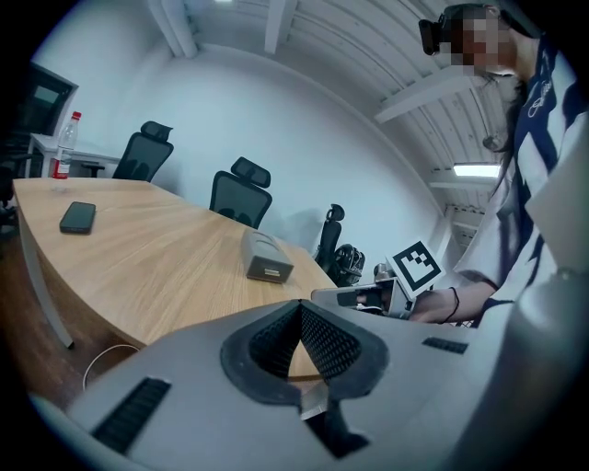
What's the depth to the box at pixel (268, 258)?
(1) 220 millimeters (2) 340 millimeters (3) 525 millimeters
2
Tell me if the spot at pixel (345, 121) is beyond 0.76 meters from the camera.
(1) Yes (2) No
1
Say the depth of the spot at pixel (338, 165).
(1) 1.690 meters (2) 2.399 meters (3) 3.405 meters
1
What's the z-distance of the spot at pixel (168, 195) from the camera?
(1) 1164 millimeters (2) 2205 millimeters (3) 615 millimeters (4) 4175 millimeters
3
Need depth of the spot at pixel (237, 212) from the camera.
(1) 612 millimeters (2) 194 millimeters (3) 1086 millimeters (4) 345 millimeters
3
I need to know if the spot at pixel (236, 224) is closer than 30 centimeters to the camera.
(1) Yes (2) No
2
